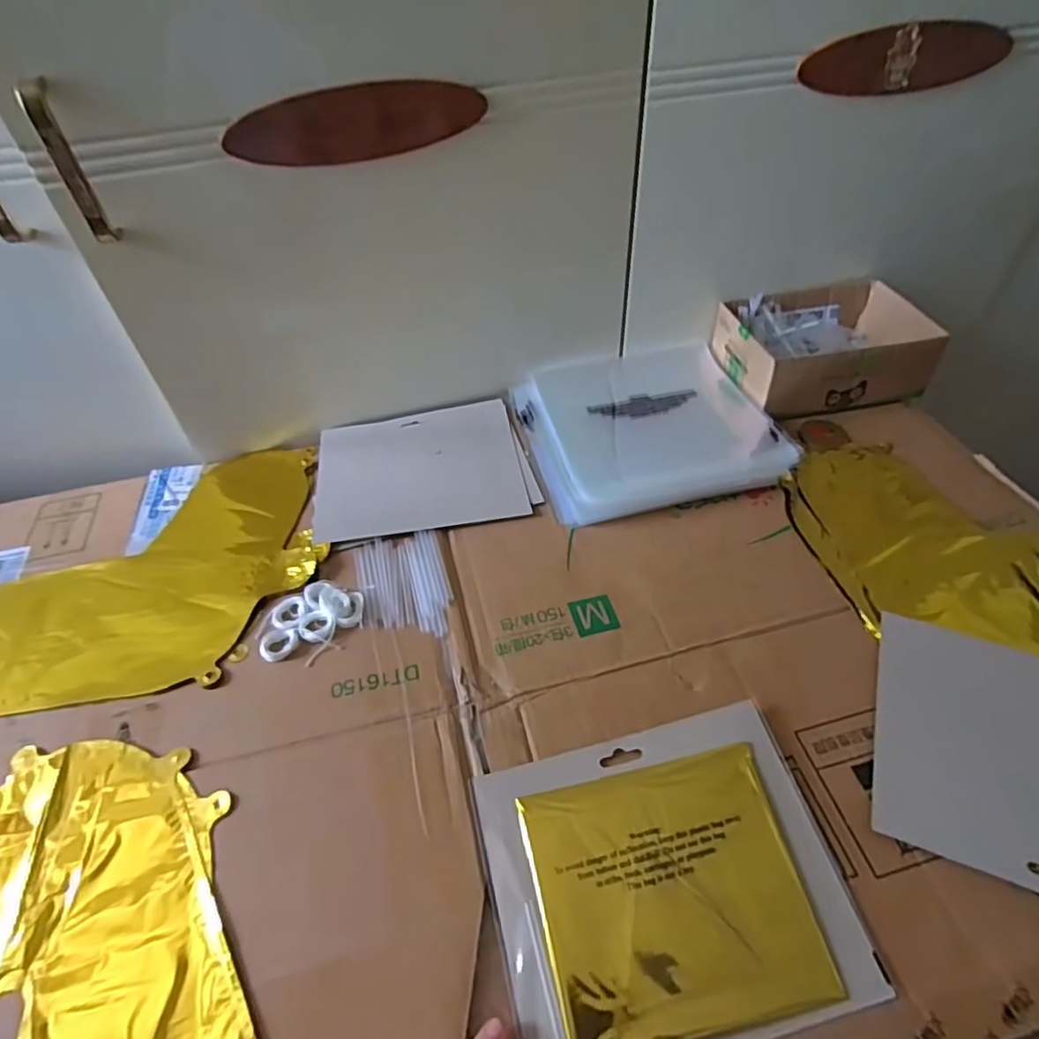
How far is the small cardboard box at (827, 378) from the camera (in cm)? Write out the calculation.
Edge pixels: (721, 368), (946, 330)
Actual span ~ 23.7 cm
Apparent span = sqrt((946 - 721)**2 + (368 - 330)**2) = 228 px
Focal length ~ 630 px
Distance from the camera = focal length * actual span / apparent span = 630 * 23.7 / 228 = 65.5 cm
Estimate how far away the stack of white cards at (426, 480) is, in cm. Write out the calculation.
Edge pixels: (313, 497), (529, 467)
Actual span ~ 21.0 cm
Apparent span = sqrt((529 - 313)**2 + (497 - 467)**2) = 218 px
Distance from the camera = focal length * actual span / apparent span = 630 * 21.0 / 218 = 60.7 cm
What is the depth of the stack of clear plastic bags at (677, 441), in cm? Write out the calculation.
Edge pixels: (549, 503), (800, 448)
Actual span ~ 25.4 cm
Apparent span = sqrt((800 - 549)**2 + (503 - 448)**2) = 257 px
Distance from the camera = focal length * actual span / apparent span = 630 * 25.4 / 257 = 62.3 cm
